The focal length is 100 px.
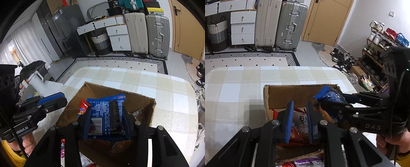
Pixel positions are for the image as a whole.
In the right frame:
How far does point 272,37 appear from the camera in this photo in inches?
60.79

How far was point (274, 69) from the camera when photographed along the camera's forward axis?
482 millimetres

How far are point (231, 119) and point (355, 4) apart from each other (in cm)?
383.0

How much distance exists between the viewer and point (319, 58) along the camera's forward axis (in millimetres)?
2006

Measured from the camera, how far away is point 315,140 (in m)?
0.070

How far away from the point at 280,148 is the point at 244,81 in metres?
0.305

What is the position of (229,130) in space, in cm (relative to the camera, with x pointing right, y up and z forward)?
(-24.5, -15.6, 21.1)

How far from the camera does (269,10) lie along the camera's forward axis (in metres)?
1.152

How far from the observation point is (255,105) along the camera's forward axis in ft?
1.038

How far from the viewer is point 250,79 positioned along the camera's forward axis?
15.19 inches

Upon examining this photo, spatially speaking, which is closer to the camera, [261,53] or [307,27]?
[261,53]

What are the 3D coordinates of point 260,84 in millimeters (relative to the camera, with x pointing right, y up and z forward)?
(-203, -5, 389)

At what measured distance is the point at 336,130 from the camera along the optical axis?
0.232 feet

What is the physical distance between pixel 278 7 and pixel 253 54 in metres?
0.895

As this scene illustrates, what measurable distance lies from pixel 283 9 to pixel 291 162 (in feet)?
5.846

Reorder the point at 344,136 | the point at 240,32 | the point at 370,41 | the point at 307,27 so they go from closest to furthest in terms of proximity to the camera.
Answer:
the point at 344,136, the point at 240,32, the point at 370,41, the point at 307,27

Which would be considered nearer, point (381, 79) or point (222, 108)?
point (222, 108)
